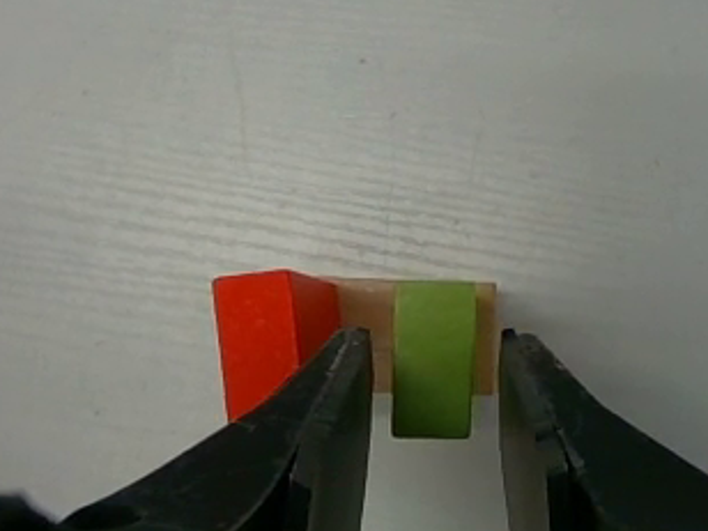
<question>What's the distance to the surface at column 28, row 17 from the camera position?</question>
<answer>23.5 cm</answer>
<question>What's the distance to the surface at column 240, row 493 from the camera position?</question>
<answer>8.4 cm</answer>
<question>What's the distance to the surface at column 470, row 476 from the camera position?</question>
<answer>21.4 cm</answer>
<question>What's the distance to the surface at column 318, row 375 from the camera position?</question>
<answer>12.1 cm</answer>
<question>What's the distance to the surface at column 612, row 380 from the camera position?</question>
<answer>21.1 cm</answer>
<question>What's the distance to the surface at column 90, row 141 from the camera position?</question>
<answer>23.1 cm</answer>
